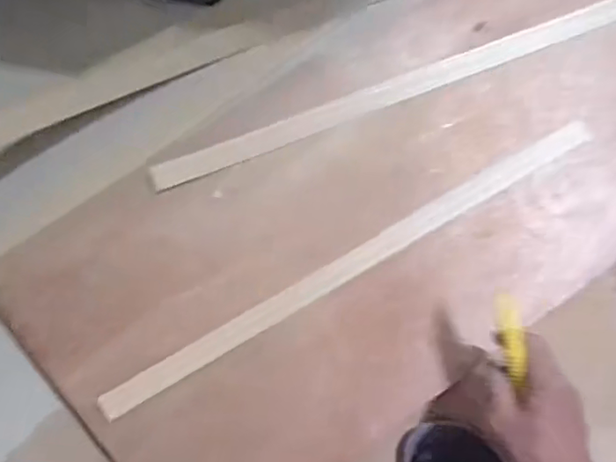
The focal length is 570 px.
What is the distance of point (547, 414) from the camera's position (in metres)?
0.422

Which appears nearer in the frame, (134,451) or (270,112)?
(134,451)

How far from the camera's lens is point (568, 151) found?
1.822ft

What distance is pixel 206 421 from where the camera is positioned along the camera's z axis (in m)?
0.520

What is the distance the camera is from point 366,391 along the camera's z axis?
53.8 centimetres

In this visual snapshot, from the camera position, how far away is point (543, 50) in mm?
564

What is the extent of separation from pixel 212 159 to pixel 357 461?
321mm

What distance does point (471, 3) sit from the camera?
571 millimetres

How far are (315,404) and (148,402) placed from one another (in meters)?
0.154

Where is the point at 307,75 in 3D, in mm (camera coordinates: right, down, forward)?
(1, -152, 586)

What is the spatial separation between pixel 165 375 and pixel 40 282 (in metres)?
0.140

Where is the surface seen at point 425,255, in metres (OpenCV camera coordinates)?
(0.113, 0.025, 0.537)

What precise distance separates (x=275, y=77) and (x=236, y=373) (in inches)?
11.61

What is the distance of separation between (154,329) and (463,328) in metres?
0.290

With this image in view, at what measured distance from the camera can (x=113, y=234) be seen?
0.538 metres

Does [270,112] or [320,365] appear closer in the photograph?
[320,365]

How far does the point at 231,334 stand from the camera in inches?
20.67

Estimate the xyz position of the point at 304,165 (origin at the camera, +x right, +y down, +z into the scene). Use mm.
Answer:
(-2, -59, 544)

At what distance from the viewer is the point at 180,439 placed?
51.6 cm

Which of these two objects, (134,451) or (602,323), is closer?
(134,451)

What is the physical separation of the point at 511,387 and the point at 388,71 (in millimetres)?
321
